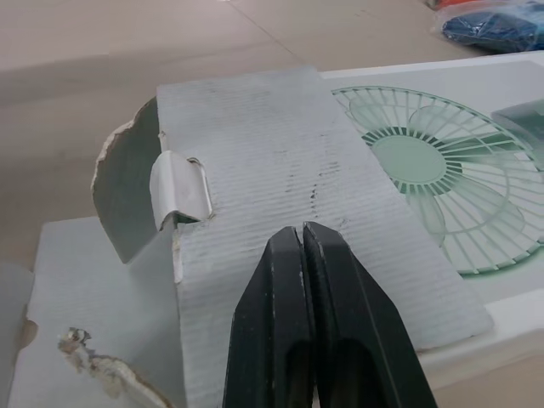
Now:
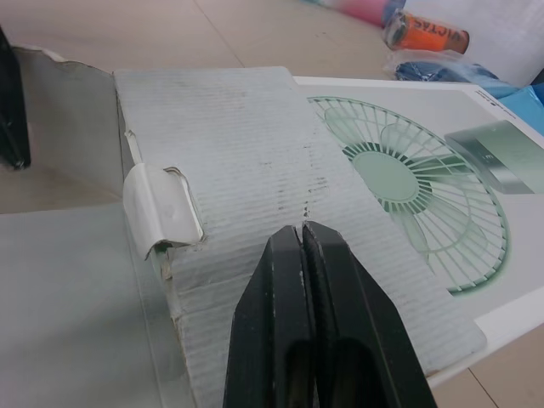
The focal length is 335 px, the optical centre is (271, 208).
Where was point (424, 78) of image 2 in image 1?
[475, 29]
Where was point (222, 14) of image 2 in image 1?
[266, 16]
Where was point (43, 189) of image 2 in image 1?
hidden
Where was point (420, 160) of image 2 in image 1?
moved
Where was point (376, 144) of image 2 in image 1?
moved
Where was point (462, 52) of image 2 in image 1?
out of view
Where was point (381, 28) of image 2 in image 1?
out of view
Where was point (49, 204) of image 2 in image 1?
hidden
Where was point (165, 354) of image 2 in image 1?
hidden
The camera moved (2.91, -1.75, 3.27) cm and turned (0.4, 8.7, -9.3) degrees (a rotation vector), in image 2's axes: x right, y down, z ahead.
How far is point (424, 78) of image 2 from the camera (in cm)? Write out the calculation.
Same point in image 1: (475, 29)
Lens distortion: small
Without the rotation = (475, 29) rotated by (-0.4, -8.7, 9.3) degrees = (433, 75)
Parallax in x = 433 - 424 = 9 px, too small to triangulate
Depth ≈ 37.3 cm
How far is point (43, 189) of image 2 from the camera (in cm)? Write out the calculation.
Same point in image 1: hidden, so can't triangulate
Depth ≈ 18.2 cm
